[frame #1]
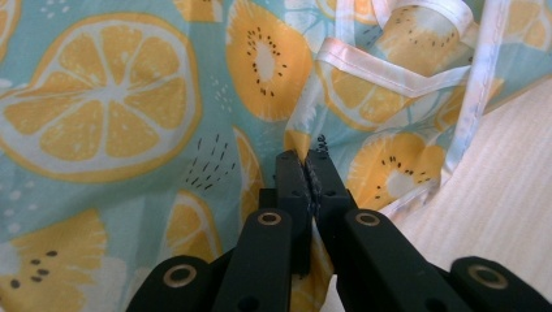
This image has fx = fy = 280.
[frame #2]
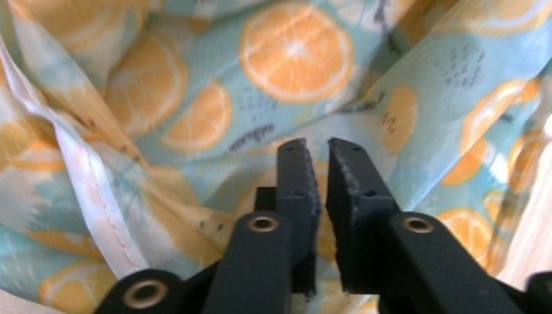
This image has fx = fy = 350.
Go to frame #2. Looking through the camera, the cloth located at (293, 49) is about sixteen centimetres away.
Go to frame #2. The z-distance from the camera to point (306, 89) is fifteen centimetres.
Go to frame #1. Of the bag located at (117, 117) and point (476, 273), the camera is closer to point (476, 273).
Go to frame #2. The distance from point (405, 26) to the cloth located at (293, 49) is six centimetres.
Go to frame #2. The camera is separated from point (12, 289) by ten centimetres.
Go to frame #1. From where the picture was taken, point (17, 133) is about ten centimetres away.
